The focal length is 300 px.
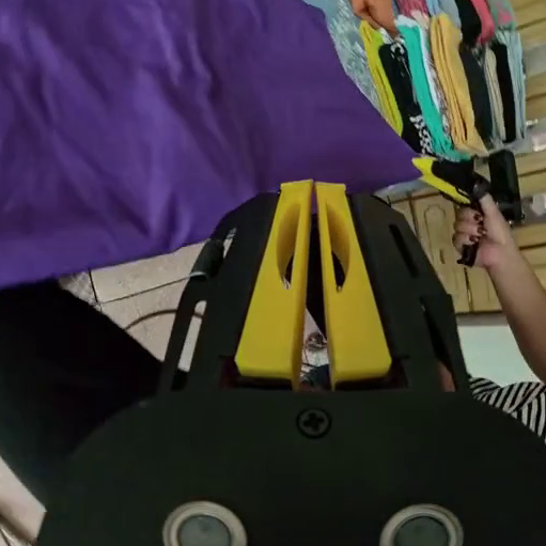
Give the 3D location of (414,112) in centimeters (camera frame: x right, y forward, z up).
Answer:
(31.3, 54.9, 34.6)

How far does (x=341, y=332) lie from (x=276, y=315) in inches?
0.67

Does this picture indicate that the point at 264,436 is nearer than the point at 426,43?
Yes

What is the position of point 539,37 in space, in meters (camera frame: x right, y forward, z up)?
(1.309, 0.761, 1.073)

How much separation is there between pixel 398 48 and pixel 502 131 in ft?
1.948

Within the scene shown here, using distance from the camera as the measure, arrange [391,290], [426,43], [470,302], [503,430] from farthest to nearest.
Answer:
1. [470,302]
2. [426,43]
3. [391,290]
4. [503,430]

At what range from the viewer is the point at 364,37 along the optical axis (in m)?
0.551

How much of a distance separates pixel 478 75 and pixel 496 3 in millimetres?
416

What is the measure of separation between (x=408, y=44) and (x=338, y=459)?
76.9 centimetres

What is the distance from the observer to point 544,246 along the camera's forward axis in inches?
46.15

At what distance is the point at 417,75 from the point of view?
51.4 cm

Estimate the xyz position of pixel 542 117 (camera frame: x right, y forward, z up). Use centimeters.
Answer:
(134.1, 95.1, 69.4)

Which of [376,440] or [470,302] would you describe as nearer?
[376,440]

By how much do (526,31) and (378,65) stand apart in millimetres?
1228

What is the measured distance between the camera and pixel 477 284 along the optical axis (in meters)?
1.494

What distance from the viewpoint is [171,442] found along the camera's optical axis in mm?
55

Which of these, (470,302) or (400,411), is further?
(470,302)

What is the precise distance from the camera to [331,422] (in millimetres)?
55

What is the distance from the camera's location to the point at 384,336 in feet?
0.236

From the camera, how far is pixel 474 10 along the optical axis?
0.703 metres

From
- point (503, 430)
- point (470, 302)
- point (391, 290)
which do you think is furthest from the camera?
point (470, 302)

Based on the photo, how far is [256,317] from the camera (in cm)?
7.9

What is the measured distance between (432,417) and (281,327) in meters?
0.040
